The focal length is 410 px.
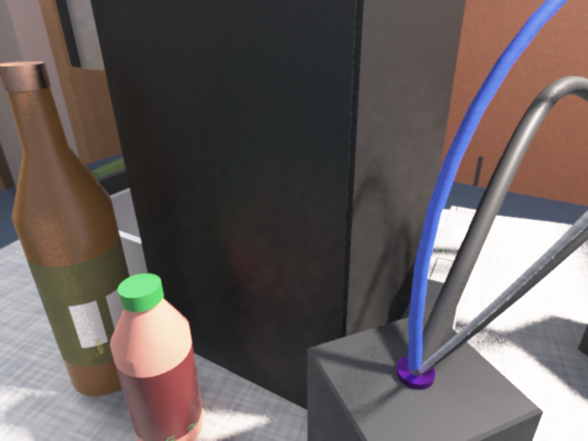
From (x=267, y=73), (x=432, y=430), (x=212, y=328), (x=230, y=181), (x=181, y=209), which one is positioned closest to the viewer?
(x=432, y=430)

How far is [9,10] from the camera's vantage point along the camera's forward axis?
7.421 ft

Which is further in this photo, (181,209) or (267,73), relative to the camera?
(181,209)

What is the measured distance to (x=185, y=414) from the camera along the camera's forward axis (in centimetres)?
34.0

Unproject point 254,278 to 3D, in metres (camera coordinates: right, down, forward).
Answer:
(-0.033, 0.049, 0.350)

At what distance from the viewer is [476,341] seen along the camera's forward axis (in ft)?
1.51

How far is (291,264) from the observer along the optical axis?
1.052ft

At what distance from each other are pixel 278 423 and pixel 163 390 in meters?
0.12

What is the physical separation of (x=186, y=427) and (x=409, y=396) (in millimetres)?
195

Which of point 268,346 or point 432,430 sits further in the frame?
point 268,346

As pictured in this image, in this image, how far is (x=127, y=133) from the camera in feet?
1.19

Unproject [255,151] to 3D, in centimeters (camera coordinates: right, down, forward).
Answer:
(-2.7, -4.9, 29.5)

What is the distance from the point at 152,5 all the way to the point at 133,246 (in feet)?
0.82

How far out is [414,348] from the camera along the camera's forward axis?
0.26 meters

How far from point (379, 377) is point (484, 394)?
2.53 inches

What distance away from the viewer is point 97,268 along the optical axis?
1.154ft

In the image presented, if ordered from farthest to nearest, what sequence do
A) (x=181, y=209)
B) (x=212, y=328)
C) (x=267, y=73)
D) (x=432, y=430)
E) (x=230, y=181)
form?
1. (x=212, y=328)
2. (x=181, y=209)
3. (x=230, y=181)
4. (x=267, y=73)
5. (x=432, y=430)

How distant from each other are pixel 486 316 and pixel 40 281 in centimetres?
33.9

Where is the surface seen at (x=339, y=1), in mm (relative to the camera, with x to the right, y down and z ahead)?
(25, -119, 224)

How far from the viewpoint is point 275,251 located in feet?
1.06

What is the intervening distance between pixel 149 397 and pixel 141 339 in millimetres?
51

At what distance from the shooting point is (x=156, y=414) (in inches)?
12.79
